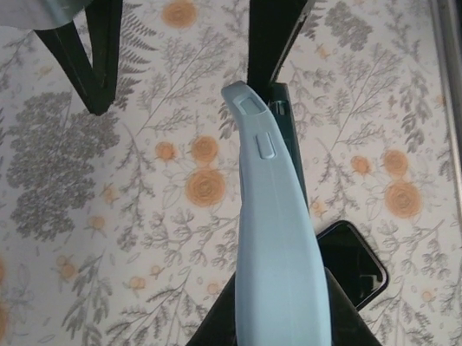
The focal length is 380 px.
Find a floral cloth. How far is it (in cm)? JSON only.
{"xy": [73, 205], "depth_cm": 35.2}
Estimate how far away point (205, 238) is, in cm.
35.5
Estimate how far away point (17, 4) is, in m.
0.087
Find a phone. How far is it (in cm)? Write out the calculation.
Location: (351, 262)
Endpoints: (327, 229), (376, 295)
Apparent size = sqrt((376 - 327)^2 + (295 - 229)^2) = 82 px
True size ≈ 7.5 cm
Distance = focal length * true size / apparent size = 380 * 7.5 / 82 = 34.8 cm
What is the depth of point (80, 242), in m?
0.342
